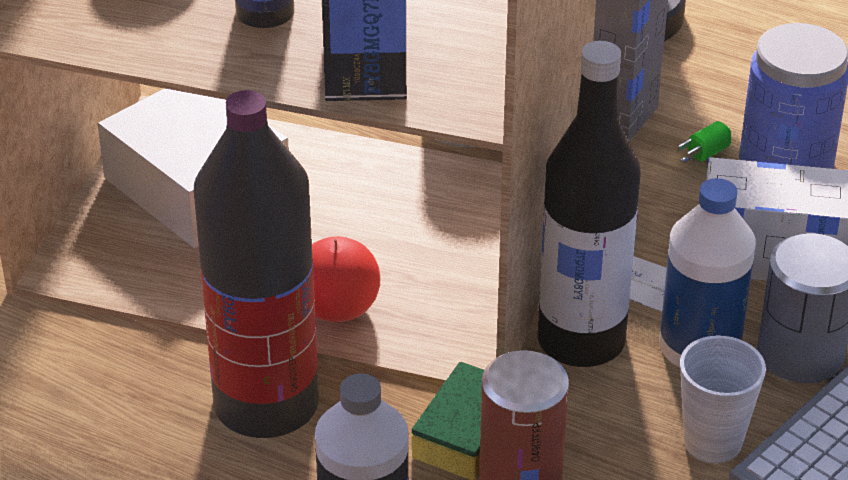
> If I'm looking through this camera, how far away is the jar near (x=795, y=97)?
1.88 metres
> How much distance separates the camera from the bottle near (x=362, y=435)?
1.54 metres
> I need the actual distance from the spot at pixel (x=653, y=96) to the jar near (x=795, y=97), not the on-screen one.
0.19 metres
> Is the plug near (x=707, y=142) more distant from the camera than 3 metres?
no
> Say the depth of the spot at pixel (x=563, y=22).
1.69 metres
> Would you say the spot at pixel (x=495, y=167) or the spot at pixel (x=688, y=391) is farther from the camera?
the spot at pixel (x=495, y=167)
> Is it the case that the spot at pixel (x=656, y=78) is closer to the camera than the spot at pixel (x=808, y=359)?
no
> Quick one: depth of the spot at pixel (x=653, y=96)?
2.02 metres
